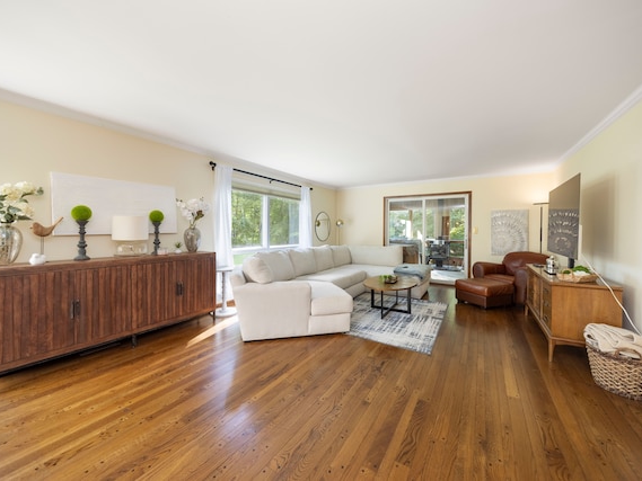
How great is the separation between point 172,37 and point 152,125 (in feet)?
5.52

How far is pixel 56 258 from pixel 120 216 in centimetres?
67

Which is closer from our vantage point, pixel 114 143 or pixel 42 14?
pixel 42 14

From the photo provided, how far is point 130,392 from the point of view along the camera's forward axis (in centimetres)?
209

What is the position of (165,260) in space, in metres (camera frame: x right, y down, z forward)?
(-1.79, 0.23, 3.11)

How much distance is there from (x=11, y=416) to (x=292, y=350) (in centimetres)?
207

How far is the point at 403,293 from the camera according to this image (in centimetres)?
510

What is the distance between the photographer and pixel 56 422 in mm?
1745

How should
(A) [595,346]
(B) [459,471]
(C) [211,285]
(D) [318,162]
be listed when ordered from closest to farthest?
(B) [459,471]
(A) [595,346]
(C) [211,285]
(D) [318,162]

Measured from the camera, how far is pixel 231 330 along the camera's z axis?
3417 millimetres

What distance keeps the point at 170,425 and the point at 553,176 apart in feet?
21.6

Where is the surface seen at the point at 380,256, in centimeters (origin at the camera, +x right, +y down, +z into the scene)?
(130, 34, 605)

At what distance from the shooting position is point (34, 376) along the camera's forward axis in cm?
228

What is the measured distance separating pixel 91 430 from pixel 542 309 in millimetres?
4097

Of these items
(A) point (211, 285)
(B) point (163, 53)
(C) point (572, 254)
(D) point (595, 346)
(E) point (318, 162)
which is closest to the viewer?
(B) point (163, 53)

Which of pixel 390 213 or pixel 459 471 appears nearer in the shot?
pixel 459 471

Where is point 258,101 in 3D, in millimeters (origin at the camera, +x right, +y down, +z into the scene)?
(-554, -1228, 2421)

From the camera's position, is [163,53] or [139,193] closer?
[163,53]

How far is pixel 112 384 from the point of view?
7.20ft

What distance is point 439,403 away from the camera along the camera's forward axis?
1.99m

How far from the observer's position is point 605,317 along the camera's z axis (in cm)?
246

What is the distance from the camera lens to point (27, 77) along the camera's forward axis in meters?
2.03

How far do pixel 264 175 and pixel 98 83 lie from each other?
3.00m
